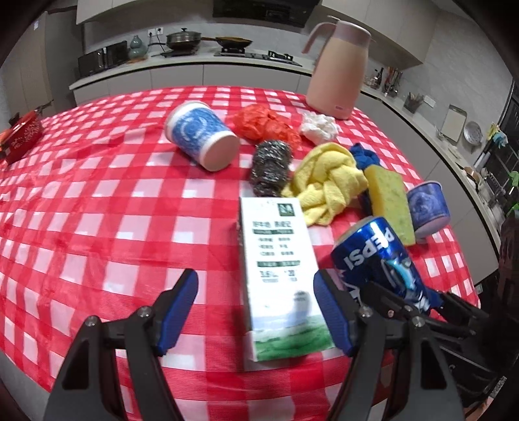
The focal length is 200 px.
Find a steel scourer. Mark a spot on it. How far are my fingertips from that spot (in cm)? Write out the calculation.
Where the fingertips would meet: at (252, 272), depth ~ 13.1 cm
Steel scourer: at (271, 165), depth ~ 20.0 cm
Ahead = object depth - fingertip depth = 20.0 - 13.1 = 6.9 cm
Right of the fingertips ~ 1.9 cm
Down from the fingertips ~ -9.2 cm
Distance = sqrt(ahead**2 + right**2 + down**2) = sqrt(6.9**2 + 1.9**2 + (-9.2)**2) = 11.7 cm
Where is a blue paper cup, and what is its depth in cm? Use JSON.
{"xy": [200, 139], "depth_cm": 20.0}
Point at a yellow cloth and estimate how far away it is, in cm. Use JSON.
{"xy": [327, 184], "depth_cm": 20.3}
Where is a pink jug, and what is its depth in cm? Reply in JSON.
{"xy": [339, 68], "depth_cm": 31.2}
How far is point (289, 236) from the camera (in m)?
0.15
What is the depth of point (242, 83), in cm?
130.9
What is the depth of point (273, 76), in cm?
127.2
